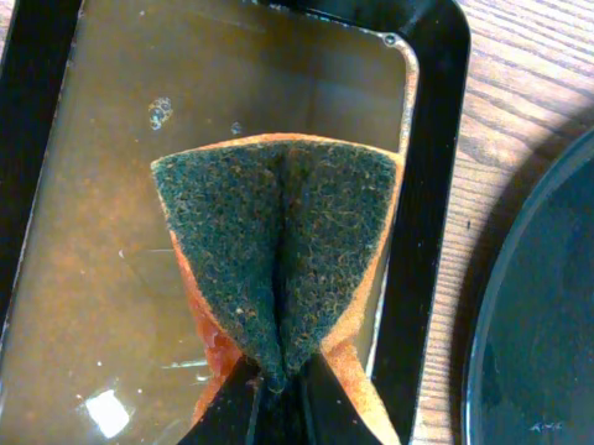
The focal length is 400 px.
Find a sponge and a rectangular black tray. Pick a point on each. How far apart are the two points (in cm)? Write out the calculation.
Sponge: at (279, 199), depth ≈ 9.1 cm
Rectangular black tray: at (427, 22), depth ≈ 19.0 cm
Gap across the image ≈ 11.5 cm
Depth gap = 19.0 - 9.1 = 9.9 cm
Straight-line distance = √(gap across the image² + depth gap²) = √(11.5² + 9.9²) = 15.2 cm
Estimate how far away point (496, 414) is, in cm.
21.3
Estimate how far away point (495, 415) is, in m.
0.213
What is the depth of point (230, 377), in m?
0.075
